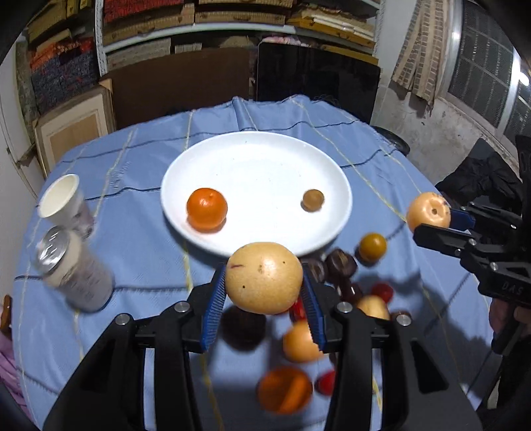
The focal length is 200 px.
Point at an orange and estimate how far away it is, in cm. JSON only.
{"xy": [207, 204], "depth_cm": 21.2}
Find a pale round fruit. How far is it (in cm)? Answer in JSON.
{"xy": [264, 273], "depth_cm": 9.6}
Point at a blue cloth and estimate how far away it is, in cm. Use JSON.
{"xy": [120, 168], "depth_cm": 31.8}
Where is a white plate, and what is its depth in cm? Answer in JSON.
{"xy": [262, 172], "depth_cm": 31.6}
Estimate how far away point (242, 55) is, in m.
0.90
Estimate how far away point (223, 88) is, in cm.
101.8
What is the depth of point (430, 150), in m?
1.03
